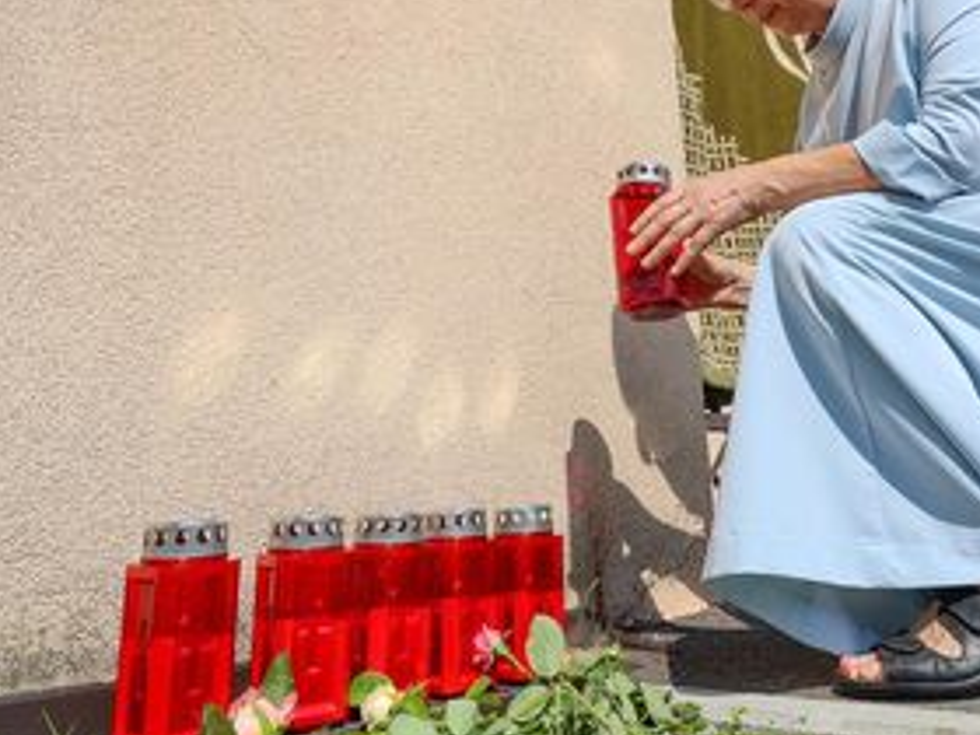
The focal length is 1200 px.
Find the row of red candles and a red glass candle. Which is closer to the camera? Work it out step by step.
Row of red candles: at (327, 614), depth ~ 118.4 cm
Red glass candle: at (173, 642), depth ~ 104.5 cm
Comparison: 104.5 < 118.4
Answer: red glass candle
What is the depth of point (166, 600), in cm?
103.6
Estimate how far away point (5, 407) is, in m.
1.17
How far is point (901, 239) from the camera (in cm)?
137.1
